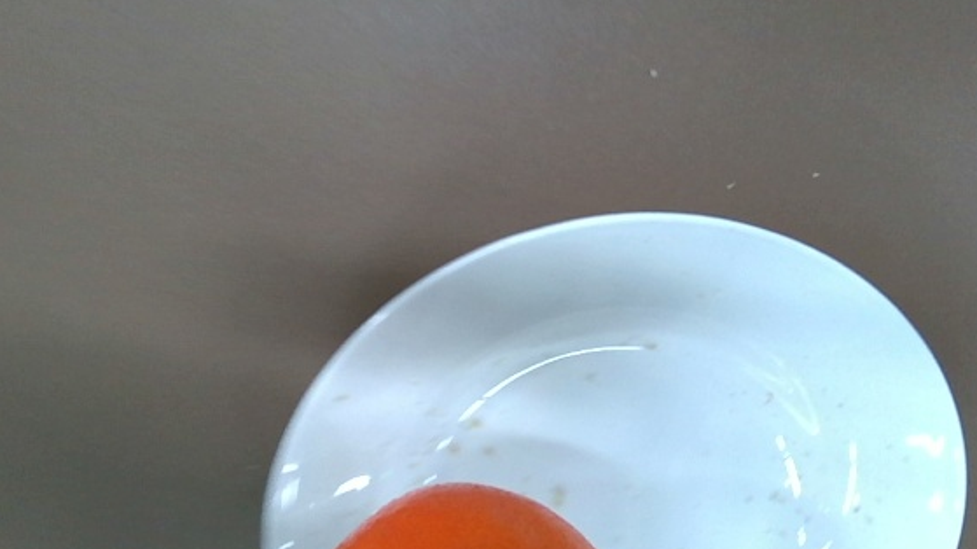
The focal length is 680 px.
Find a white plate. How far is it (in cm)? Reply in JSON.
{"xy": [687, 382], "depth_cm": 22.3}
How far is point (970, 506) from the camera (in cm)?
26.0
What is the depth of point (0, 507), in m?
0.235
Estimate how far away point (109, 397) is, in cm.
22.4
